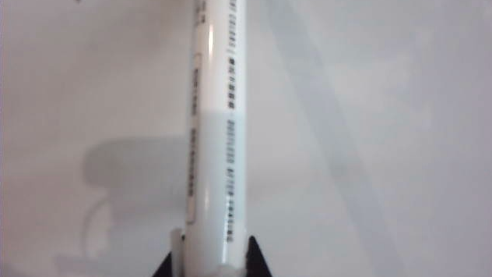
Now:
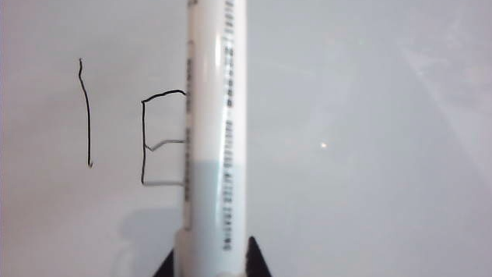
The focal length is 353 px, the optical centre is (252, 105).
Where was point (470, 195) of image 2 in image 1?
out of view
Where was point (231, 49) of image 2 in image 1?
moved
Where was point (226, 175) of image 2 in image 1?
moved
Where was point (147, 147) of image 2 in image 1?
out of view
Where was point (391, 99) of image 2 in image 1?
out of view
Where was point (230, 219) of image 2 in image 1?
moved
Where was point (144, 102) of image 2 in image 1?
out of view
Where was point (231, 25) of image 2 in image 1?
moved
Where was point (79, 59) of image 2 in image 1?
out of view
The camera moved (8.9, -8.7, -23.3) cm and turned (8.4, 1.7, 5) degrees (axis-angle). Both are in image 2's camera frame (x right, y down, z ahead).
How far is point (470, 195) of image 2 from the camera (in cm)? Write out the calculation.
Match in image 1: out of view, so can't triangulate
Depth by eye ≈ 31.2 cm
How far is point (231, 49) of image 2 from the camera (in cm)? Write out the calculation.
Match in image 1: it moved, so can't triangulate
Depth by eye ≈ 8.6 cm
